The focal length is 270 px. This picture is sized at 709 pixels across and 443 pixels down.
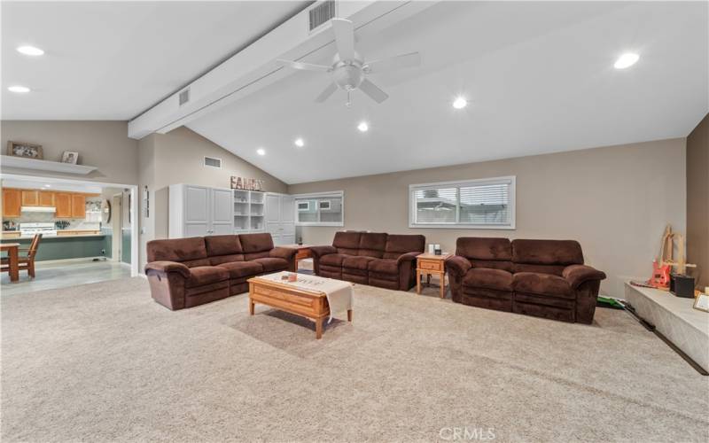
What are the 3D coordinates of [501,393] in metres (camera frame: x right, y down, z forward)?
(1.05, 1.24, 1.97)

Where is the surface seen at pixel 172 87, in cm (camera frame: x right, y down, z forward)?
(-285, -210, 430)

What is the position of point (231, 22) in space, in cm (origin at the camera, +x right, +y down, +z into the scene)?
(-125, -202, 279)

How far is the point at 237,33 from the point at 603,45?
12.2ft

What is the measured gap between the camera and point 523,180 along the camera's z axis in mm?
4812

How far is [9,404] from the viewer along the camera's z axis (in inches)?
72.1

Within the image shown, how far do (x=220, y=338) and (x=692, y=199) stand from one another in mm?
5959

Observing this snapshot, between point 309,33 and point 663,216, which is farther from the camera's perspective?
point 663,216

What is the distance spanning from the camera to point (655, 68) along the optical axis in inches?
111

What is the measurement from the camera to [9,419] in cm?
170

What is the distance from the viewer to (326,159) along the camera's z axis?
20.5 ft

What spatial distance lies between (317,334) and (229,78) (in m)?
3.33

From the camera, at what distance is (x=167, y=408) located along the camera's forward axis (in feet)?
5.91

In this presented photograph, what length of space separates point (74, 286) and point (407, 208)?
656 centimetres

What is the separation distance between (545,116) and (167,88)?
5.64 metres

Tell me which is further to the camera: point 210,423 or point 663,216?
point 663,216

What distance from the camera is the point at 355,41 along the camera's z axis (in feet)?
8.23

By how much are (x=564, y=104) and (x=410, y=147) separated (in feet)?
7.66

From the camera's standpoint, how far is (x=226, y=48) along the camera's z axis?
3312 millimetres

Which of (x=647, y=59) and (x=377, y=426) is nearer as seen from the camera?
(x=377, y=426)

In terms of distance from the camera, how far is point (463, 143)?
4734mm

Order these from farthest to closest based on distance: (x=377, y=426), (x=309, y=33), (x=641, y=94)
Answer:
(x=641, y=94) → (x=309, y=33) → (x=377, y=426)

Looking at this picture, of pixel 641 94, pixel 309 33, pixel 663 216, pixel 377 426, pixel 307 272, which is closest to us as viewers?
pixel 377 426
